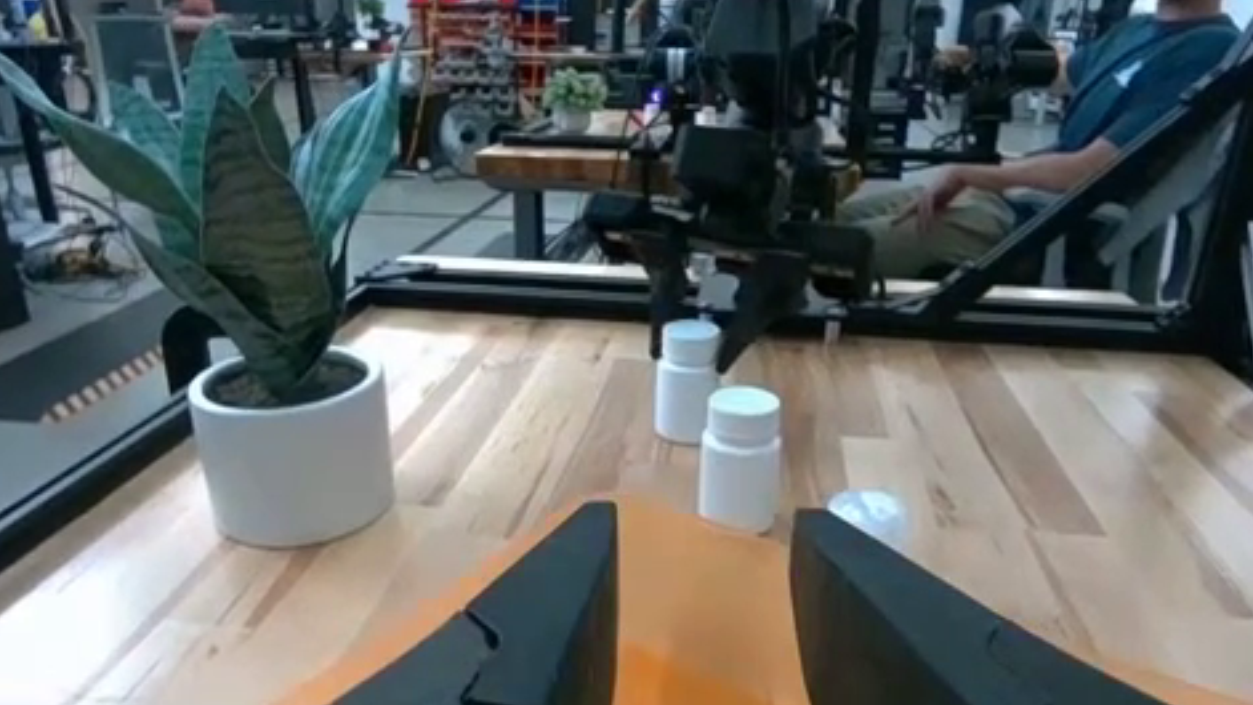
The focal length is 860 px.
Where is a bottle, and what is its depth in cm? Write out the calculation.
Position in the image: (740, 440)
Edge pixels: (700, 460), (780, 460)
Apparent size = 780 - 700 = 80 px
Physical size ≈ 4.0 cm
Distance from the camera = focal length × physical size / apparent size = 860 × 4.0 / 80 = 43.0 cm
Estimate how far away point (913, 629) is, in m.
0.073
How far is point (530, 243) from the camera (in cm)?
175.5
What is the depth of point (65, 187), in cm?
380.6
